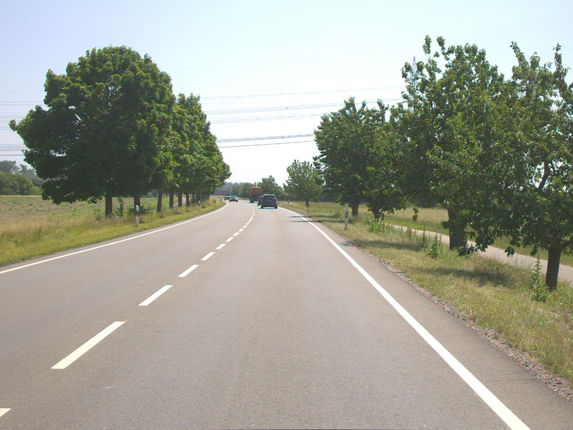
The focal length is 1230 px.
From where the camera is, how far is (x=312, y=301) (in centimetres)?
1761

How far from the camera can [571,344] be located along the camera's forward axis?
12977 millimetres

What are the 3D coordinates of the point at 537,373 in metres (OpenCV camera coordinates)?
(2.21, 1.38, 10.78)

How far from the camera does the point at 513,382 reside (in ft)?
33.2

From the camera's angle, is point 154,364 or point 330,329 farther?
point 330,329

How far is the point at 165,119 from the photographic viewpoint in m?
66.5

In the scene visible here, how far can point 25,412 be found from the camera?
8.50m

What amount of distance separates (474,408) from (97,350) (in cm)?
447

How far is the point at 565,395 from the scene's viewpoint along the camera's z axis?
31.2 feet

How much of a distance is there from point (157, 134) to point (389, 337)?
5344cm

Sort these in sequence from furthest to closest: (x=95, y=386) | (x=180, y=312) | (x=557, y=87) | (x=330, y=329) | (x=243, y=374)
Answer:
(x=557, y=87)
(x=180, y=312)
(x=330, y=329)
(x=243, y=374)
(x=95, y=386)

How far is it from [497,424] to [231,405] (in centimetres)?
199

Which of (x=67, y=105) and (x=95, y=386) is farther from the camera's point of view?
(x=67, y=105)

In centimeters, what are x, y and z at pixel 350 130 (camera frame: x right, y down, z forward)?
(393, -514, 7528)

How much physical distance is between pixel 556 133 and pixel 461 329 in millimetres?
13980

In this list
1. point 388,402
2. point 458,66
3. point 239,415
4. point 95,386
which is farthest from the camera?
point 458,66

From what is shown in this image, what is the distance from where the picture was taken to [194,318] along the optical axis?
15.1 meters

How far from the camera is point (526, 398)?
30.8 ft

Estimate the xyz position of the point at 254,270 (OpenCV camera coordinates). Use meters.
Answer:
(-0.64, 1.09, 24.53)

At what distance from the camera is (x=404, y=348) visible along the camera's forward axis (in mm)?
12255

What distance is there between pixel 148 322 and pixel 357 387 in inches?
205

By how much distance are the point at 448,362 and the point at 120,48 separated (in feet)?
194

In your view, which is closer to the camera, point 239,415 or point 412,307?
point 239,415
